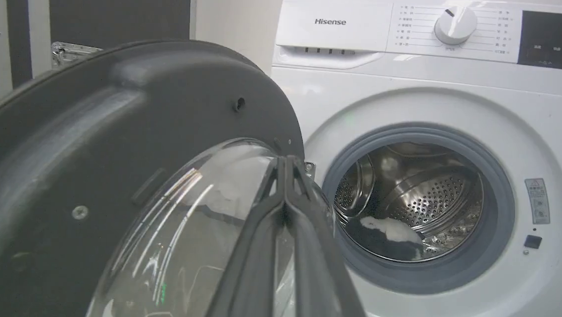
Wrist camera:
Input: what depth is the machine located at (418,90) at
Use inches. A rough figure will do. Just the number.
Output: 16
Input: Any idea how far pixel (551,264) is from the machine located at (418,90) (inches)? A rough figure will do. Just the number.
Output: 15
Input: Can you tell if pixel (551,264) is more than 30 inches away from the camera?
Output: No
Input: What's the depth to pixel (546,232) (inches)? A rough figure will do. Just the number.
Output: 15
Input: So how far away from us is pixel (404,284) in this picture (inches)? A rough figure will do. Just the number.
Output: 19
